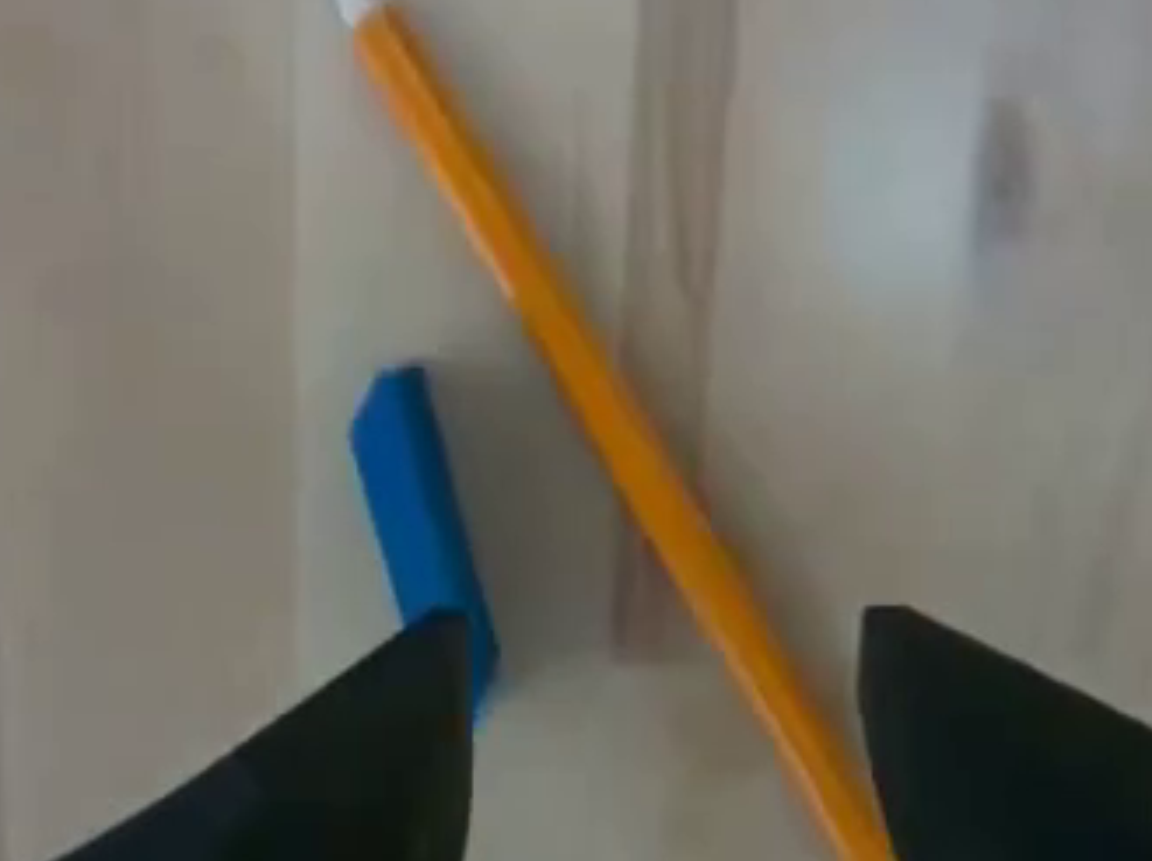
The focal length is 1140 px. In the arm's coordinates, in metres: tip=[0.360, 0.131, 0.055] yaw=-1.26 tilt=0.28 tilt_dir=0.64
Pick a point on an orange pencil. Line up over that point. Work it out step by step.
Orange pencil: at (597, 418)
Where the gripper would land: (673, 573)
Gap right in the picture ≈ -0.010 m
Gap up in the picture ≈ 0.021 m
Picture right, in the arm's axes = (cos(yaw), sin(yaw)) = (cos(-1.26), sin(-1.26)) = (0.306, -0.952)
Picture up, in the arm's axes = (-sin(yaw), cos(yaw)) = (0.952, 0.306)
Move = gap right * picture right + gap up * picture up = -0.010 * (0.306, -0.952) + 0.021 * (0.952, 0.306) = (0.017, 0.016) m
Target = tip + move = (0.360, 0.131) + (0.017, 0.016) = (0.377, 0.147) m
Length of the move = sqrt(0.017^2 + 0.016^2) = 0.023 m
Lined up before moving (within 0.02 m)? 0.023 >= 0.02, so no
